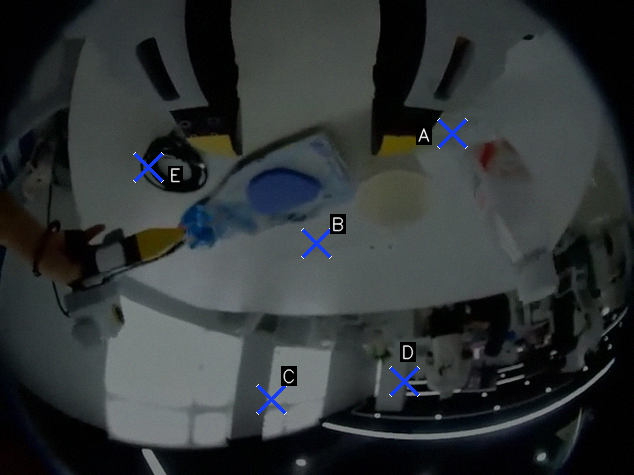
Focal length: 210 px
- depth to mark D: 400.4 cm
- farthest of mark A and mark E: Mark E
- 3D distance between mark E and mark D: 583.3 cm
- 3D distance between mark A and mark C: 366.0 cm
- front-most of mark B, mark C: Mark B
